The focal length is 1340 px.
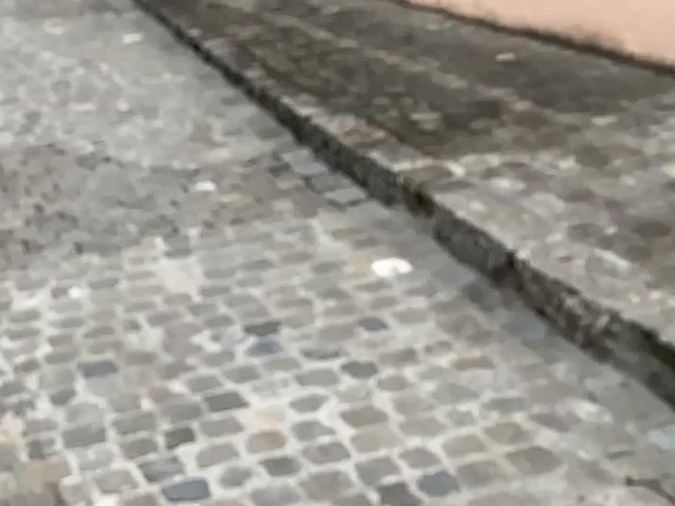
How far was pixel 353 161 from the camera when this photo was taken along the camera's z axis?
439 centimetres

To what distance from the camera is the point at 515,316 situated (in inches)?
130

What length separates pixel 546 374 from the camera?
3.00 meters

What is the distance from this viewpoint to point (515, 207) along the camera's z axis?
11.8ft

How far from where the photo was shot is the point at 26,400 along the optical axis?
2.97 metres

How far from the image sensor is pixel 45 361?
10.3 feet

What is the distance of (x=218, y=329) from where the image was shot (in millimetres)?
3287
